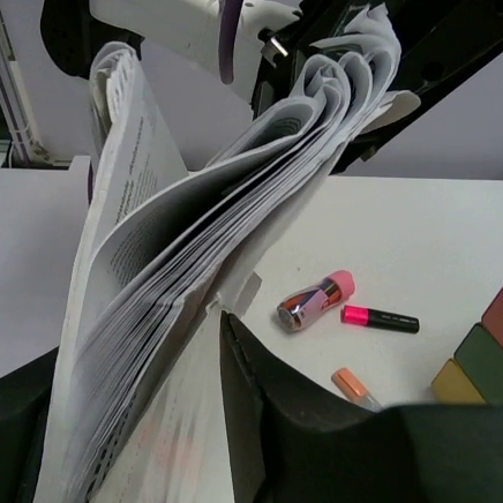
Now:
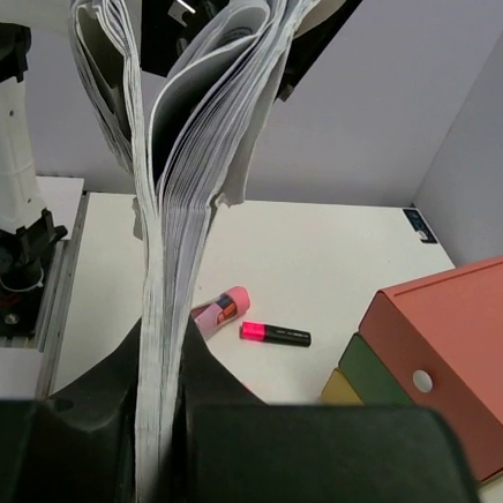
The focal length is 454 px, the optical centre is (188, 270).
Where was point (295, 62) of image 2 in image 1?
moved
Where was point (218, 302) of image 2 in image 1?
[322, 288]
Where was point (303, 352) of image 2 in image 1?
[411, 338]
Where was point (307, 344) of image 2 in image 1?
[415, 330]
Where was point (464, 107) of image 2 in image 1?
out of view
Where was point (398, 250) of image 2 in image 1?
out of view
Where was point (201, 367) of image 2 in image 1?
on the gripper
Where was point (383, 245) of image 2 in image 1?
out of view
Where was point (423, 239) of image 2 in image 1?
out of view
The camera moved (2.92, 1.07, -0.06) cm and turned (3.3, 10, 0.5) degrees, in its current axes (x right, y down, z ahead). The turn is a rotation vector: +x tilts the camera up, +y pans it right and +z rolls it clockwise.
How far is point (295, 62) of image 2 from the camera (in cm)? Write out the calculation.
In image 1: it moved, so can't triangulate
Depth by eye ≈ 23.5 cm
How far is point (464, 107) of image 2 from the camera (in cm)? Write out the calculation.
In image 1: out of view, so can't triangulate
Depth by eye ≈ 85.8 cm
